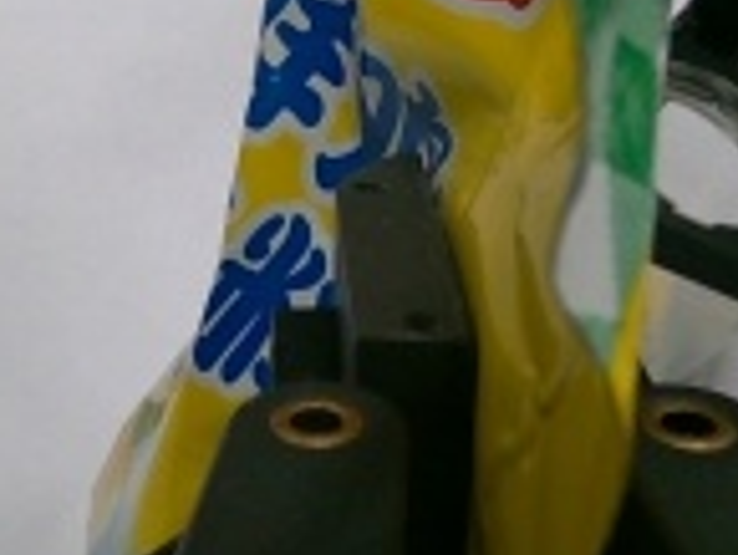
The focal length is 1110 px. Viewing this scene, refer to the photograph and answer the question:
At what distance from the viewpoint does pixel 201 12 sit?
37.8 centimetres

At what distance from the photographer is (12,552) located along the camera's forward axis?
0.870 ft

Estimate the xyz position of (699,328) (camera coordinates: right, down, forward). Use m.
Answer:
(0.090, 0.014, 0.308)

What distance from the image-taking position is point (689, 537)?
0.065 m

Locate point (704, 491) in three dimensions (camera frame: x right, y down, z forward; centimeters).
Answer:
(2.0, 1.3, 6.9)

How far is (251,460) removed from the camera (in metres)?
0.071

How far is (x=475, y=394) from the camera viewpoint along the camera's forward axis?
0.083 metres

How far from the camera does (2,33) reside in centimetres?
34.6

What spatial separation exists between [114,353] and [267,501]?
0.794ft

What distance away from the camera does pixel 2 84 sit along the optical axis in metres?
0.336

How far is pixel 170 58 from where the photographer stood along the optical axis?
1.191 feet

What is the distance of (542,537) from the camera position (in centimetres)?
7.4

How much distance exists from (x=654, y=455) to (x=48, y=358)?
0.245 metres

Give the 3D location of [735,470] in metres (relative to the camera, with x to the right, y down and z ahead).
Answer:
(0.023, 0.012, 0.071)
